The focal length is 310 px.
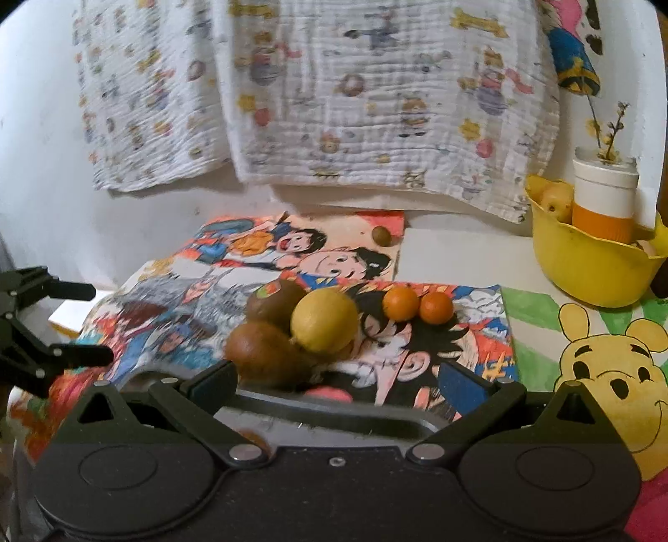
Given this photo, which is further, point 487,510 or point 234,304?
point 234,304

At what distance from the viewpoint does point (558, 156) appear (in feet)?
1.062

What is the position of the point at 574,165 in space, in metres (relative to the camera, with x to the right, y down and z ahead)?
(0.258, -0.133, 0.249)

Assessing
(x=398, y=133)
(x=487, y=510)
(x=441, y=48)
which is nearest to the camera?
(x=487, y=510)

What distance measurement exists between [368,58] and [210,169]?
0.317m

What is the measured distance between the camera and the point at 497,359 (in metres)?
0.232

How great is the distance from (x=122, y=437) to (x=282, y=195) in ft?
1.552

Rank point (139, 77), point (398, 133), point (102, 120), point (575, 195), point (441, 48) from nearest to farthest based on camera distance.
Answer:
point (575, 195)
point (441, 48)
point (398, 133)
point (139, 77)
point (102, 120)

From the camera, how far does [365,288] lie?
35.6 centimetres

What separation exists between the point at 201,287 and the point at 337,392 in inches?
9.99

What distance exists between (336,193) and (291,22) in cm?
27.6

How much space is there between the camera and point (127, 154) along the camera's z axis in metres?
0.538

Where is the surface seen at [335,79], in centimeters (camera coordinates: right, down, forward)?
(-0.4, -28.0, 35.3)

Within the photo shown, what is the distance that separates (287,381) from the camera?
23.7cm

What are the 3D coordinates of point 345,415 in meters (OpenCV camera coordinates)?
(0.006, 0.092, 0.211)

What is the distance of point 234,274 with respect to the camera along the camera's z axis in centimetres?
41.0

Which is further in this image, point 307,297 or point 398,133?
point 398,133

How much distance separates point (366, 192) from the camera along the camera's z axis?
446 millimetres

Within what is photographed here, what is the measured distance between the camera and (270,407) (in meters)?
0.226

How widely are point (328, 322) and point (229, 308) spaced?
6.02 inches

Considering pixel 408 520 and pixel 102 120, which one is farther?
pixel 102 120

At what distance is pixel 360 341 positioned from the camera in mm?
287

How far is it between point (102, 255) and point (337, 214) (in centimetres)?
84.9
